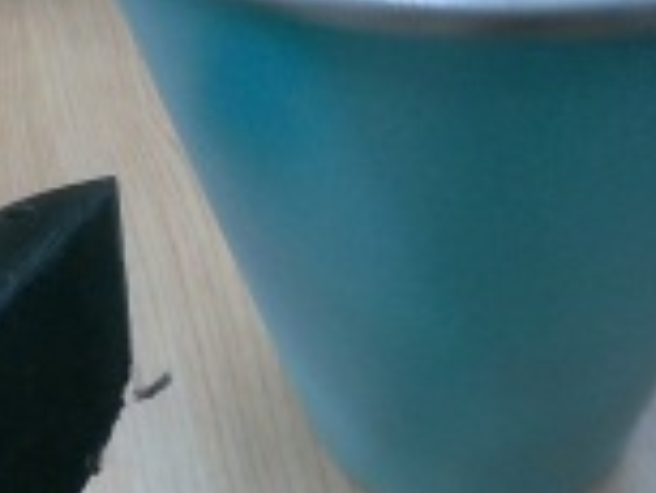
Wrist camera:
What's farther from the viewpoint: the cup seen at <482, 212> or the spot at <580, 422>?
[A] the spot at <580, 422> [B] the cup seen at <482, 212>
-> A
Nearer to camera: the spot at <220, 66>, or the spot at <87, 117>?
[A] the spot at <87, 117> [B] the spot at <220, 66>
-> B
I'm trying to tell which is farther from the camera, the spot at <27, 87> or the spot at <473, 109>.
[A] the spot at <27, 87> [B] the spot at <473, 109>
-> A
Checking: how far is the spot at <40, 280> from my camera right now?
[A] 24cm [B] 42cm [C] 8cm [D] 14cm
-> C
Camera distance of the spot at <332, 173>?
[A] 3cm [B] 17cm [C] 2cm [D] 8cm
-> D
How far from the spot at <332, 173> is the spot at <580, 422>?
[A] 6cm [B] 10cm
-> A
